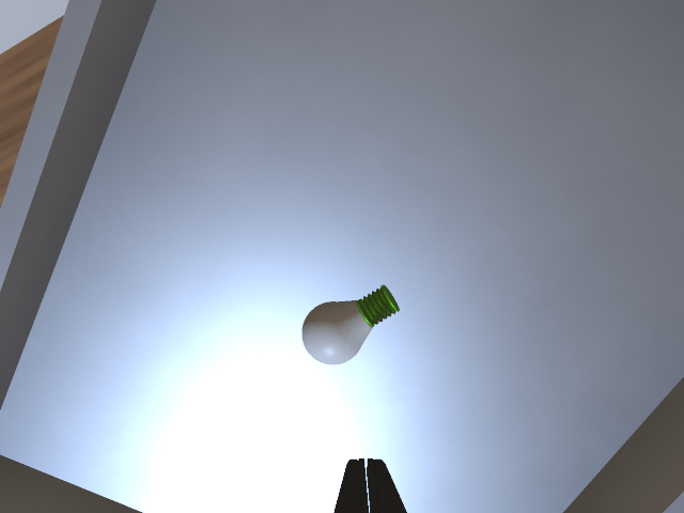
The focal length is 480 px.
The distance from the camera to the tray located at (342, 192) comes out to 17.8 cm.
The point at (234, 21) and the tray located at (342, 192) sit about 6.8 cm from each other.
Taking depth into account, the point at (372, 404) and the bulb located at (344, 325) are 5.4 cm apart.
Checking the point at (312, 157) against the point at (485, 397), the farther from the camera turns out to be the point at (485, 397).
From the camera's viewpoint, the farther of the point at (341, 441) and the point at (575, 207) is the point at (341, 441).
